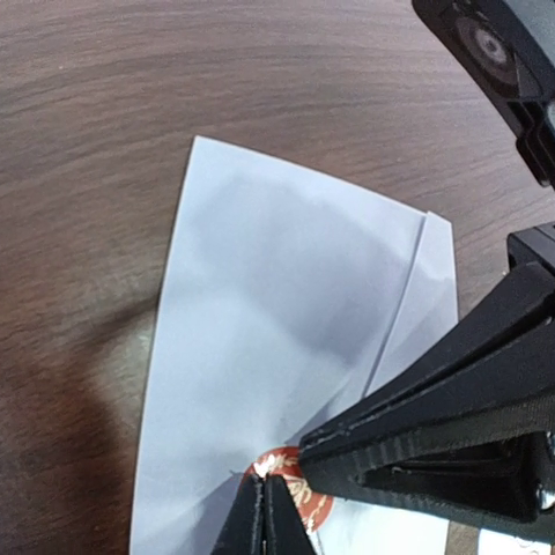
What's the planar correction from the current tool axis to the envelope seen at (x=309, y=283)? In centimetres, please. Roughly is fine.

You'd move 1 cm right and 4 cm up.

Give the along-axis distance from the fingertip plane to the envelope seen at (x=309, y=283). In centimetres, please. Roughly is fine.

5 cm or so.

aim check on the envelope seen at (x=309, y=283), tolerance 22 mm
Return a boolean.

false

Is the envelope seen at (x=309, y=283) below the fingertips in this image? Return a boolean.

False.

